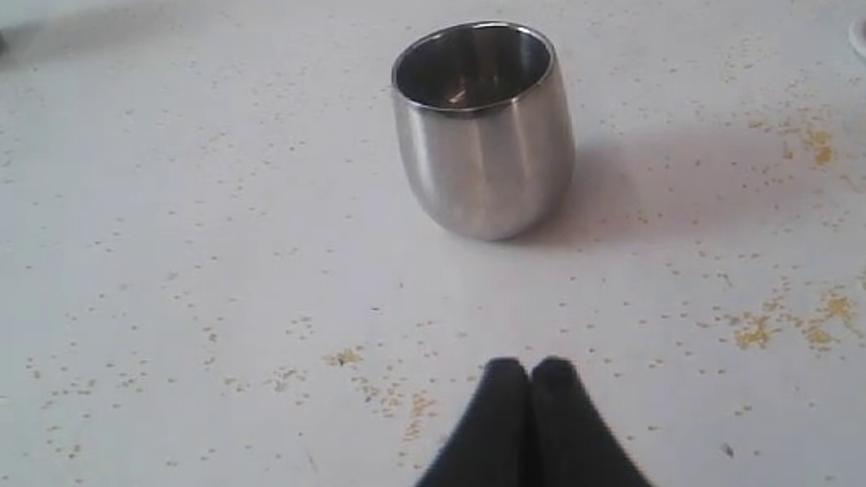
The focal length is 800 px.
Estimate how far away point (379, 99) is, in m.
0.449
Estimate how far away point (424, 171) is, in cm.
33.2
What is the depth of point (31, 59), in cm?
53.9
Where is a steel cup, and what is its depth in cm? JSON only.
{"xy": [483, 127], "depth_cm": 30.4}
